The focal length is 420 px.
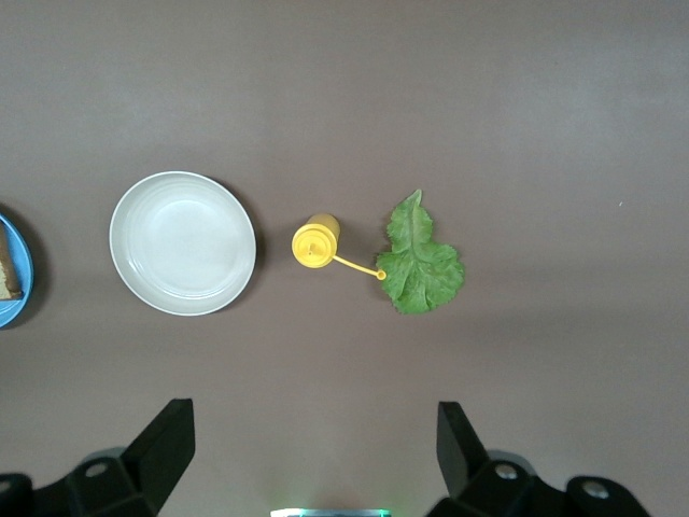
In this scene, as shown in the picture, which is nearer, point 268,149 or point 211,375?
point 268,149

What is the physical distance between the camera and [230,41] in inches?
20.76

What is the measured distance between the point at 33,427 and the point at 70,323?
0.621 ft

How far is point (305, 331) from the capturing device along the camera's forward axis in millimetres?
609

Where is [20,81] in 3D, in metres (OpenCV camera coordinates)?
(-0.426, -0.234, 0.539)

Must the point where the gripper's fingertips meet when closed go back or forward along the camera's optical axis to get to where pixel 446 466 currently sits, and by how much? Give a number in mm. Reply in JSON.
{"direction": "back", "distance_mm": 29}

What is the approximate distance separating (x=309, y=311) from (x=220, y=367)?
0.532 ft

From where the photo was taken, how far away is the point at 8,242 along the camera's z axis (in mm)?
574

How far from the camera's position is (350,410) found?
63.6 centimetres

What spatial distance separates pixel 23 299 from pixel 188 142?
1.067ft

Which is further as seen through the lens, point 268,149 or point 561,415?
point 561,415

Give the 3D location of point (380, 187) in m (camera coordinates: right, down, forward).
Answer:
(0.045, -0.098, 0.566)

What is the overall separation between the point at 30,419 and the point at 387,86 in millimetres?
729

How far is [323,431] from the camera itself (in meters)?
0.644

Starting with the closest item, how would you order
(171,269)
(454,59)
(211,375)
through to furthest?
(454,59)
(171,269)
(211,375)

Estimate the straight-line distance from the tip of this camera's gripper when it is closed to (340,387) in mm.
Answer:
482

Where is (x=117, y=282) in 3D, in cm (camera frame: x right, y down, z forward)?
(-33.0, 3.2, 59.6)

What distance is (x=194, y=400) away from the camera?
63.4 cm

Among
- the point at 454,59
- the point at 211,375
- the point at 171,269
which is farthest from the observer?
the point at 211,375

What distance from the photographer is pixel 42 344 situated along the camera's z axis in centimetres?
61.7

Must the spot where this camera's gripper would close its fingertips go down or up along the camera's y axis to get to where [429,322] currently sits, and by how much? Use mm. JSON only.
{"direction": "down", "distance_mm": 31}

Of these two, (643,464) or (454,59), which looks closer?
(454,59)

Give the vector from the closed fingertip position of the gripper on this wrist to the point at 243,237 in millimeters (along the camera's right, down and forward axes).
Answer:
(-130, -91, 405)

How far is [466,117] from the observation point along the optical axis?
1.788ft

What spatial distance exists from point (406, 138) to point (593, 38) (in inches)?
10.44

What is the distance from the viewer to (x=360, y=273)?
1.940 feet

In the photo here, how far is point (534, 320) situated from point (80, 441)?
2.371ft
